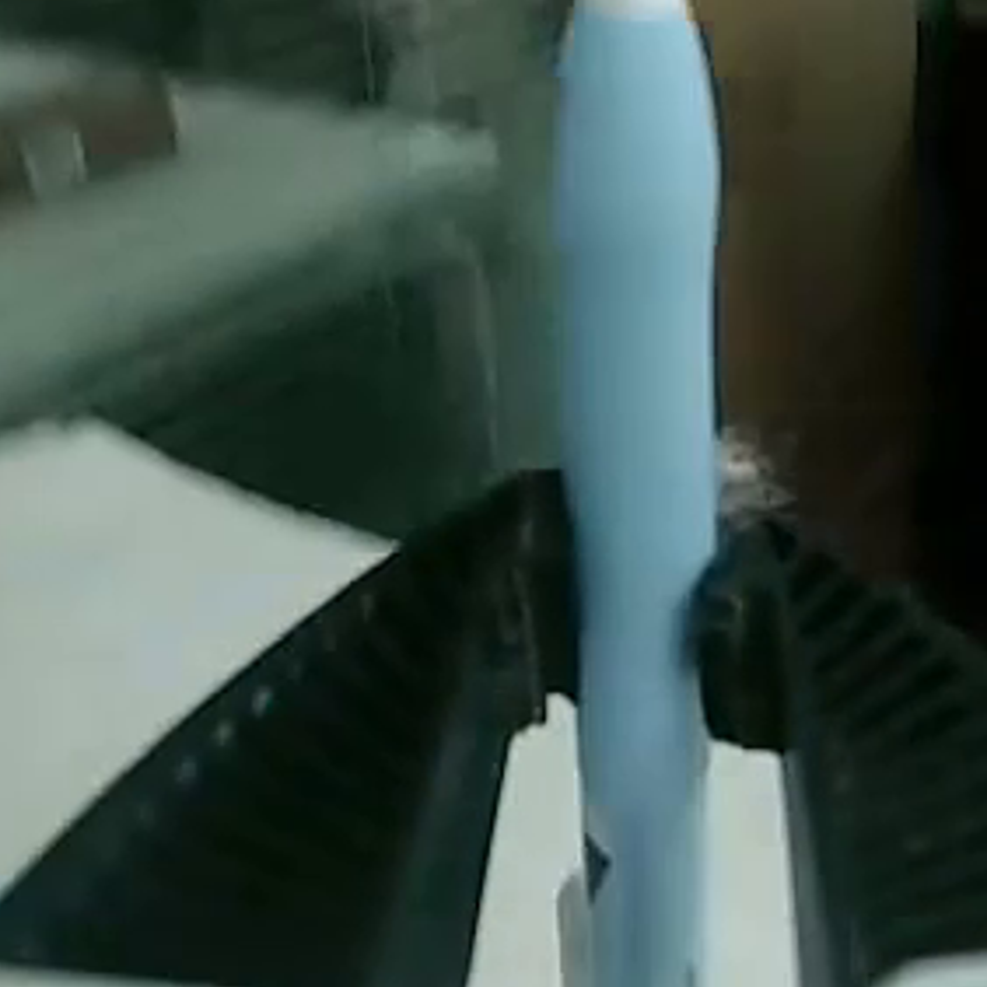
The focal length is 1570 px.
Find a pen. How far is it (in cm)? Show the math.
Location: (635, 341)
Edges: (572, 521), (715, 521)
Size in pixels = 715 - 572 = 143 px
Actual size ~ 1.2 cm
Distance from the camera = focal length * actual size / size in pixels = 1570 * 1.2 / 143 = 13.2 cm
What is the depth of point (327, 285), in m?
1.010
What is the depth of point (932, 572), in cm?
174.7
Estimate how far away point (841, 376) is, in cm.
148.7
